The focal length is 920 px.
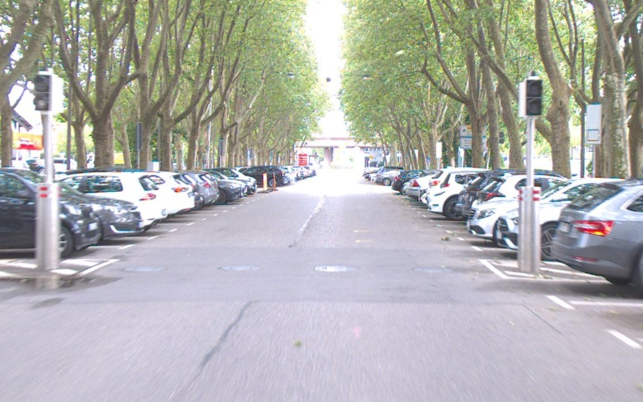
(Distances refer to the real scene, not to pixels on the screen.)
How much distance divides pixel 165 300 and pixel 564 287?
524 cm

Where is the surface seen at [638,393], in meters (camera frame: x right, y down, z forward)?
(2.19, 1.27, 6.30)

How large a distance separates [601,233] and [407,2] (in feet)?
163

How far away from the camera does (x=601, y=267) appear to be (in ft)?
38.0

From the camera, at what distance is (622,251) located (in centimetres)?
1152

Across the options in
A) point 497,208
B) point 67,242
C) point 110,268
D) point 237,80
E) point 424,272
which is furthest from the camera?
point 237,80

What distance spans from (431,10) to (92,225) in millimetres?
38363

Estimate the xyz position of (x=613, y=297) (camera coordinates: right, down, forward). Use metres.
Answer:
(3.63, 1.14, 11.34)

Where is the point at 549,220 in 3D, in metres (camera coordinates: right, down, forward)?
(4.03, 0.33, 16.13)

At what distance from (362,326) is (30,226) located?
9.29 meters

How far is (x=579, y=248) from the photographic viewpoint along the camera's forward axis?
11.8 metres

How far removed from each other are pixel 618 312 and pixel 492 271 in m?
4.07

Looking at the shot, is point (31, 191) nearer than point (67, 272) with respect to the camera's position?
No

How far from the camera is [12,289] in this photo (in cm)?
1210

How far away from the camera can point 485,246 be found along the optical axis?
1875cm

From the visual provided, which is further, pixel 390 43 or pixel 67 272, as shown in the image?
pixel 390 43

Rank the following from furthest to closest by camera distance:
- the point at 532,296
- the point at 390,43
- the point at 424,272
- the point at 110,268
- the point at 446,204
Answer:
1. the point at 390,43
2. the point at 446,204
3. the point at 110,268
4. the point at 424,272
5. the point at 532,296

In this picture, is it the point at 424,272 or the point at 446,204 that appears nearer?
the point at 424,272

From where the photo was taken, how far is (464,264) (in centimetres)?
1511

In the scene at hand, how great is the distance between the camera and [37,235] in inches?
646

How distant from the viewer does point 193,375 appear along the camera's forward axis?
6.81 metres

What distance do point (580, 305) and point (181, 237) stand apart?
11.9m

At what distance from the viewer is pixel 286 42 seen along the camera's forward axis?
61770 mm
